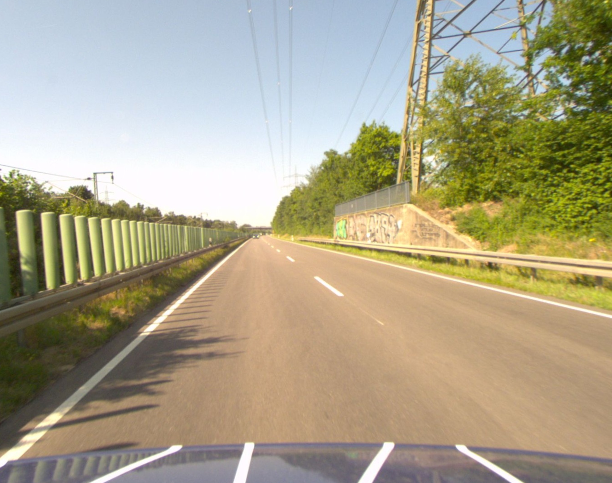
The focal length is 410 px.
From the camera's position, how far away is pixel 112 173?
31033 millimetres

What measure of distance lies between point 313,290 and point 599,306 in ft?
20.0

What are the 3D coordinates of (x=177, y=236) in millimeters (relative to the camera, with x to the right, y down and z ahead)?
(-5402, -196, 16449)

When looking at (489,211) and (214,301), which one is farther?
(489,211)

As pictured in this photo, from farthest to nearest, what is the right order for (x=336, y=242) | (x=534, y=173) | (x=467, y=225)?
1. (x=336, y=242)
2. (x=467, y=225)
3. (x=534, y=173)

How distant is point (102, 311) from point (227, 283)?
5.70m

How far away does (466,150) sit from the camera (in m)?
19.7

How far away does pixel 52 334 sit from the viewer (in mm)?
6242

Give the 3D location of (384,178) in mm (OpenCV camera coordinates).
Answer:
(7162, -6083, 41098)

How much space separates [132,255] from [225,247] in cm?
2860

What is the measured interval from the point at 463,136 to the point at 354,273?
921 cm

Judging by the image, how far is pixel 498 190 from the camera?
1941 centimetres

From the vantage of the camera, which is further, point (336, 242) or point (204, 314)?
point (336, 242)

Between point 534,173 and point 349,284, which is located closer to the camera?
point 349,284

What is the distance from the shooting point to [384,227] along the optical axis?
2377 centimetres

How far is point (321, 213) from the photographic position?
6257 cm

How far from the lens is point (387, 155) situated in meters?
39.5

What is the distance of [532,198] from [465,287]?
23.2ft

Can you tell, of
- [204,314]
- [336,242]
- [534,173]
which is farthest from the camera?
[336,242]

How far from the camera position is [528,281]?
38.8 feet

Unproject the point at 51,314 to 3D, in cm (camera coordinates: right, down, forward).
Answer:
(-364, 104, 542)

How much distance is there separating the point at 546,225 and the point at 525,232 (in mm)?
867

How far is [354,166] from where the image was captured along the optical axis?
4156cm
